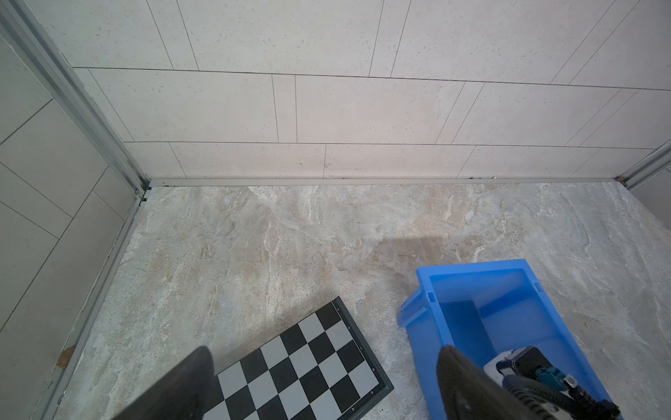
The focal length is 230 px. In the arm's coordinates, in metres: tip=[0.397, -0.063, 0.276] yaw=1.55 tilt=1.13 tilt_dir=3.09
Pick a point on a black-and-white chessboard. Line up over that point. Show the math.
Black-and-white chessboard: pixel (315, 375)
Spot straight below the gripper: (315, 387)
Error right in the image: about 0.000 m
Error up in the image: about 0.011 m
Image right, in the arm's axes = (cos(yaw), sin(yaw)) = (cos(1.55), sin(1.55)) = (0.021, 1.000)
Image up, in the arm's axes = (-sin(yaw), cos(yaw)) = (-1.000, 0.021)
Move = error right * image right + error up * image up = 0.000 * (0.021, 1.000) + 0.011 * (-1.000, 0.021) = (-0.011, 0.000) m
Target = tip + move = (0.397, -0.063) + (-0.011, 0.000) = (0.386, -0.063) m
Length of the move = sqrt((-0.011)^2 + 0.000^2) = 0.011 m
Lined up before moving (within 0.02 m)? 0.011 < 0.02, so yes
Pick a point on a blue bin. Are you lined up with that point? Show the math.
Blue bin: pixel (483, 308)
Spot straight below the gripper: (315, 387)
Error right in the image: about 0.262 m
Error up in the image: about 0.098 m
Image right, in the arm's axes = (cos(yaw), sin(yaw)) = (cos(1.55), sin(1.55)) = (0.021, 1.000)
Image up, in the arm's axes = (-sin(yaw), cos(yaw)) = (-1.000, 0.021)
Move = error right * image right + error up * image up = 0.262 * (0.021, 1.000) + 0.098 * (-1.000, 0.021) = (-0.092, 0.264) m
Target = tip + move = (0.397, -0.063) + (-0.092, 0.264) = (0.305, 0.201) m
Length of the move = sqrt((-0.092)^2 + 0.264^2) = 0.280 m
Lined up (within 0.02 m)? 0.280 >= 0.02, so no
